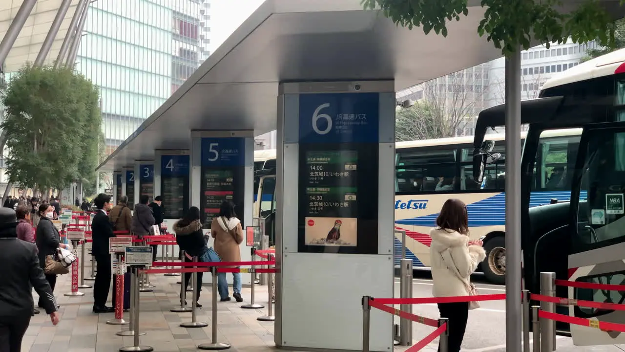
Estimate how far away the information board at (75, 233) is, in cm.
1519.5
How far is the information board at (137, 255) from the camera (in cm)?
946.9
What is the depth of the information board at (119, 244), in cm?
1130.5
